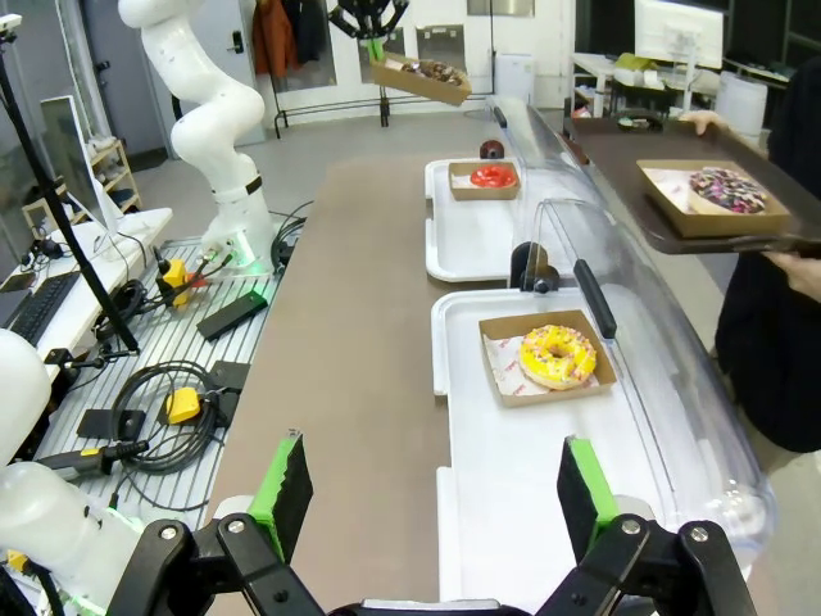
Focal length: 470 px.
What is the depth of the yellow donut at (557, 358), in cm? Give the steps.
True span: about 9.2 cm
Edges: (522, 341), (592, 372)
Span in pixels = sqrt((592 - 522)^2 + (372 - 341)^2) = 77 px
Depth = focal length * true span / span in pixels = 470 * 9.2 / 77 = 56.2 cm
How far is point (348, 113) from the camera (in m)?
3.938
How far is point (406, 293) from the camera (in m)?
0.707
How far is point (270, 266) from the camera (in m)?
1.030
